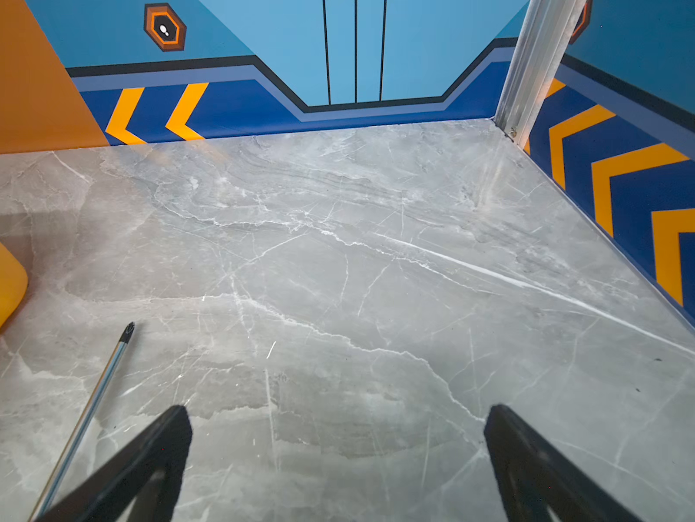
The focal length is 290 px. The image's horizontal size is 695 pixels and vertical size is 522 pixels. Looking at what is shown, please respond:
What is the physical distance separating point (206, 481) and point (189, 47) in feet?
1.37

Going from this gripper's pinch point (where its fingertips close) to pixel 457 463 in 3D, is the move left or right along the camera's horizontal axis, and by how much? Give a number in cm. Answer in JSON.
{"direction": "right", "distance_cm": 6.0}

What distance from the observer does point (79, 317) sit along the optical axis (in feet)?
0.70

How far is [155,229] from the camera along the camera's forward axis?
27.2 centimetres

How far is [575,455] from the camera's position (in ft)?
0.53

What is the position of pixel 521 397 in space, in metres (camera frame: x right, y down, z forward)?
(0.103, 0.076, 0.178)

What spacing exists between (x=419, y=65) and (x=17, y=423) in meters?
0.49

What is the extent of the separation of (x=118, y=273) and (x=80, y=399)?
9.7 centimetres

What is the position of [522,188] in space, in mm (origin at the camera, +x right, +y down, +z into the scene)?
(182, -71, 304)

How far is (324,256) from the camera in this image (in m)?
0.25

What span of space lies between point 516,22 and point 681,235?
297mm

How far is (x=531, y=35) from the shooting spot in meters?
0.37

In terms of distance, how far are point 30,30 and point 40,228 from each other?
0.23 meters

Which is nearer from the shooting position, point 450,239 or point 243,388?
point 243,388

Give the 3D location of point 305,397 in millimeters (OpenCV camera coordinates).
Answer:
(-26, 77, 179)

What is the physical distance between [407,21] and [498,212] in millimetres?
254

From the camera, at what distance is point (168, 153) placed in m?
0.36

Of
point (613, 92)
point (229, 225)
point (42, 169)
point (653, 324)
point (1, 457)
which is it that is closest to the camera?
point (1, 457)

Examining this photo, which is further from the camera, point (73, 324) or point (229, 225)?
point (229, 225)

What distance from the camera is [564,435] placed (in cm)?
16.6

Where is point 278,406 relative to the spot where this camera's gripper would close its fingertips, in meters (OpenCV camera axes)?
(-0.039, 0.033, 0.080)

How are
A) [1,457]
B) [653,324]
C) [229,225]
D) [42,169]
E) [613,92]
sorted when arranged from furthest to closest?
[42,169] > [613,92] > [229,225] > [653,324] > [1,457]

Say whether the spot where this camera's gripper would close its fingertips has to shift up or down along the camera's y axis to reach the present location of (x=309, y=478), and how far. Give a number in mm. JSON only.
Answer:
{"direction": "down", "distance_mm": 57}

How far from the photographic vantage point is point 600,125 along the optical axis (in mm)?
322

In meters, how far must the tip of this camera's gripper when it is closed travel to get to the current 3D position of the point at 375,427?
0.09

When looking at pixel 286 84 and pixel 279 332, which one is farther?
pixel 286 84

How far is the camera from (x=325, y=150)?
0.36 meters
